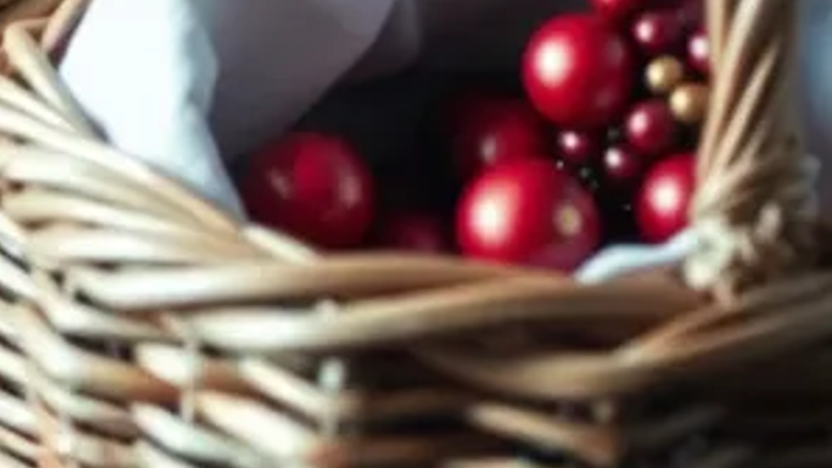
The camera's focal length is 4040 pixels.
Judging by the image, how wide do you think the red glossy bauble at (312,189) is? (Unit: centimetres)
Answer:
3.0 centimetres.
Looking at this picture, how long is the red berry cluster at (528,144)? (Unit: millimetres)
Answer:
104 millimetres.
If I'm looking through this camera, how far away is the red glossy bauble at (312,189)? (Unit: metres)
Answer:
0.880 metres.
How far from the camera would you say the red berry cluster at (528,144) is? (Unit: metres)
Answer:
0.915 metres.
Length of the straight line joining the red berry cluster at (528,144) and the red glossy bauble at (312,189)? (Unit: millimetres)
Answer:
62 millimetres.
